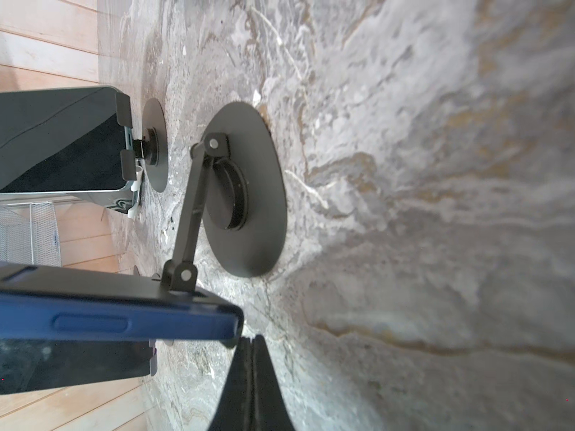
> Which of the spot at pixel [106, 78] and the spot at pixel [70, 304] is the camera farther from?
the spot at pixel [106, 78]
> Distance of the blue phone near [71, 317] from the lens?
about 2.2 inches
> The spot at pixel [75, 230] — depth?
about 27.2 inches
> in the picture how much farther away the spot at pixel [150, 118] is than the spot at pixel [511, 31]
about 6.4 inches
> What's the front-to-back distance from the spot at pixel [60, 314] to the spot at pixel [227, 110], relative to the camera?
about 2.5 inches
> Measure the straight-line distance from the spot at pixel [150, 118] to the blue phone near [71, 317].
about 8.2 inches
